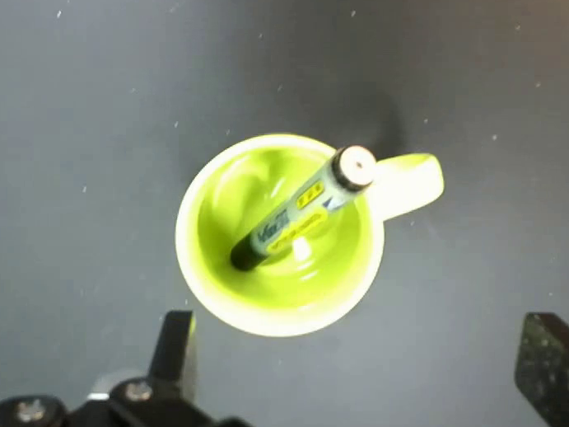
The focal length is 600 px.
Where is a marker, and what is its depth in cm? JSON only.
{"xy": [341, 180], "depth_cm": 22.1}
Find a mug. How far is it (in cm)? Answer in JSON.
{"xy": [282, 299], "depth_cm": 28.5}
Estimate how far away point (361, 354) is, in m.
0.362
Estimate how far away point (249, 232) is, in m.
0.320
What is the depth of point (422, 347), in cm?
35.9
